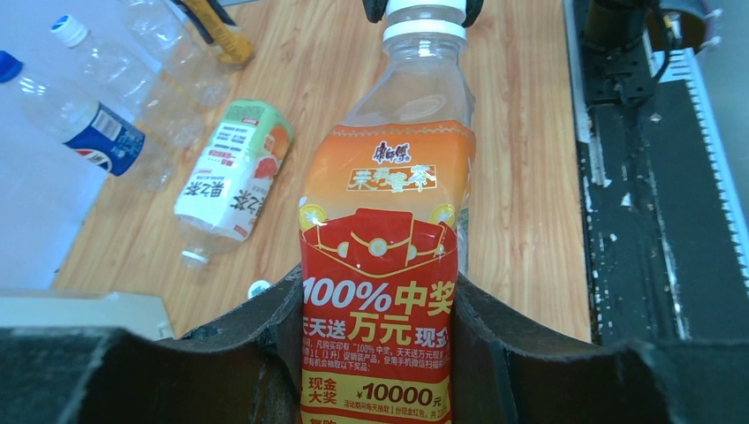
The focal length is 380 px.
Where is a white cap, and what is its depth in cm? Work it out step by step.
Pixel: (422, 26)
Edge pixels: (385, 30), (464, 29)
Size in pixels = √((464 − 385)² + (30 − 29)²) = 79 px
Real size ≈ 2.7 cm
Distance from the camera = focal length × real size ÷ size in pixels = 380 × 2.7 ÷ 79 = 13.0 cm
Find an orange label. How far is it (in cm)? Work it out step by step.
Pixel: (386, 190)
Edge pixels: (303, 272), (457, 272)
Size in pixels = 457 − 303 = 154 px
Real size ≈ 3.9 cm
Distance from the camera = focal length × real size ÷ size in pixels = 380 × 3.9 ÷ 154 = 9.6 cm
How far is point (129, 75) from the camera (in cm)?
49.2
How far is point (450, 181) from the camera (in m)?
0.094
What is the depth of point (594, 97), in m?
0.438
